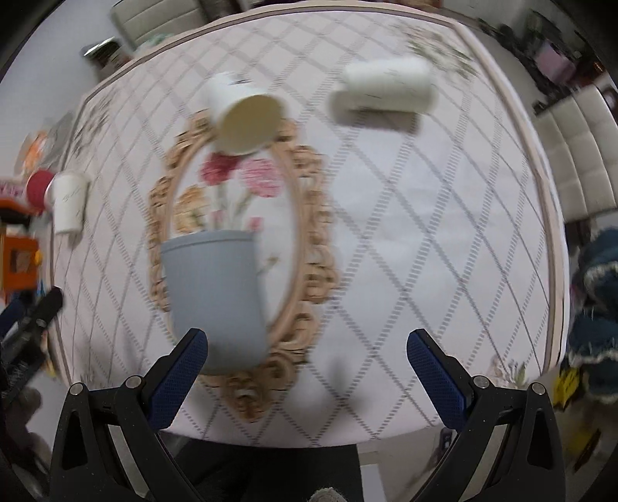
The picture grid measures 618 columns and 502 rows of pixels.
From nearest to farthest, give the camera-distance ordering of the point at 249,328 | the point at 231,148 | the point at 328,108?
1. the point at 249,328
2. the point at 231,148
3. the point at 328,108

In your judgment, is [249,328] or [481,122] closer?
[249,328]

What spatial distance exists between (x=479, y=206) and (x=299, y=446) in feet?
1.100

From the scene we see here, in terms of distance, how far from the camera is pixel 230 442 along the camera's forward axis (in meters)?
0.215

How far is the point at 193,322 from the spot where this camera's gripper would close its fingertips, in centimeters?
8.3

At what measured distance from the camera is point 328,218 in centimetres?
21.9

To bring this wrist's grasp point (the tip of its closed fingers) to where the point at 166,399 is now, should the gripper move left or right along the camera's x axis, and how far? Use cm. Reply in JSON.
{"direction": "left", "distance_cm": 5.3}

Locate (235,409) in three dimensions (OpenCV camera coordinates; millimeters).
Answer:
(-78, 161, 217)

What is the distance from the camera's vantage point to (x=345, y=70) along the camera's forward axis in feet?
0.570

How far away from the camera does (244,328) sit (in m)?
0.162

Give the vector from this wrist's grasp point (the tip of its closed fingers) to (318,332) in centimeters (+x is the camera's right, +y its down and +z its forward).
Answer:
(0.9, 2.9, 8.6)

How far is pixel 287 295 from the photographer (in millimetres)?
218

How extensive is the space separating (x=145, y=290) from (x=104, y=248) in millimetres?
103

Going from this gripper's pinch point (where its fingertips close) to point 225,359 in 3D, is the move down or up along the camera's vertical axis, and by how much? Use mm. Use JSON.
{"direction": "down", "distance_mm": 33}

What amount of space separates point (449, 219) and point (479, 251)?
50 millimetres

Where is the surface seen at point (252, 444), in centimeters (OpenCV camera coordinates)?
(-6.5, 21.3, 21.3)

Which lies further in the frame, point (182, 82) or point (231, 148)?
point (182, 82)

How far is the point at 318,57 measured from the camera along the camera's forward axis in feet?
0.749

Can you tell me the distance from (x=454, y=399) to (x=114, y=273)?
0.351 meters

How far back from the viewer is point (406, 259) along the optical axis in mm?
212

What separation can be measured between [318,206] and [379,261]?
7.7 cm

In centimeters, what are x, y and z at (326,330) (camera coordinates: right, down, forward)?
(1.8, 6.3, 21.5)

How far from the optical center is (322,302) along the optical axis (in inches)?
8.50

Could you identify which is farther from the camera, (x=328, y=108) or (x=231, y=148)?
(x=328, y=108)

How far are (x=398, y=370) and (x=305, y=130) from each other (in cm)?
26.5

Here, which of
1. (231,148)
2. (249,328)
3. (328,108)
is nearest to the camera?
(249,328)

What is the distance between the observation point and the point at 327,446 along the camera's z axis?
21.1 centimetres
